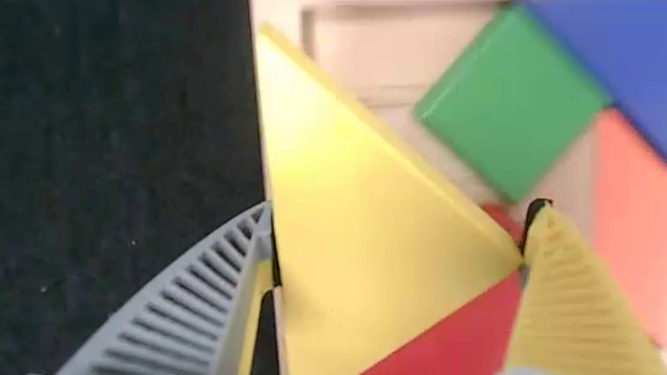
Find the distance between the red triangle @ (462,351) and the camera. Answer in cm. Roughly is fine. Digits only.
14
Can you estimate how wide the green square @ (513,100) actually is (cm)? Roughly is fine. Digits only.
3
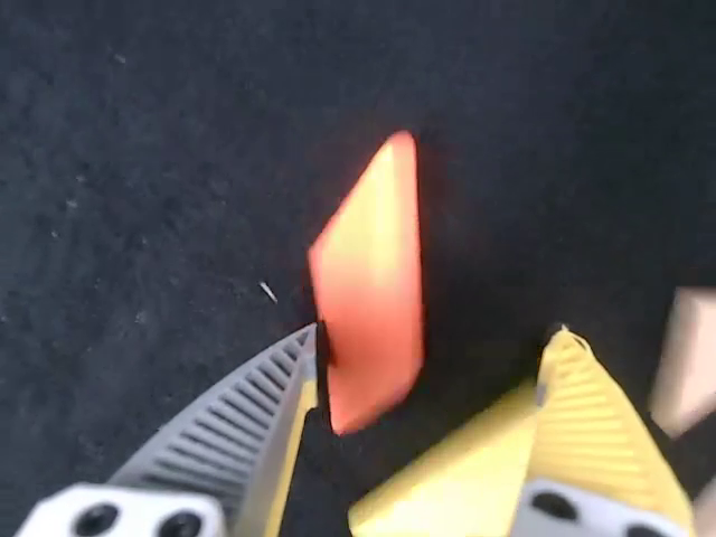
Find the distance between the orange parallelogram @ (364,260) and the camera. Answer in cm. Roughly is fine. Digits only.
11
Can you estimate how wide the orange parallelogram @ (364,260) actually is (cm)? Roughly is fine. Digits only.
2
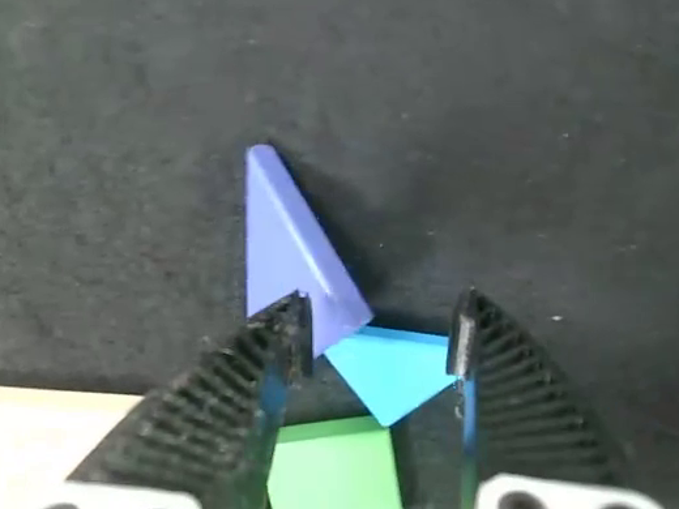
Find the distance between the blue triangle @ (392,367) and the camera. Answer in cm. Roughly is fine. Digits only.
15
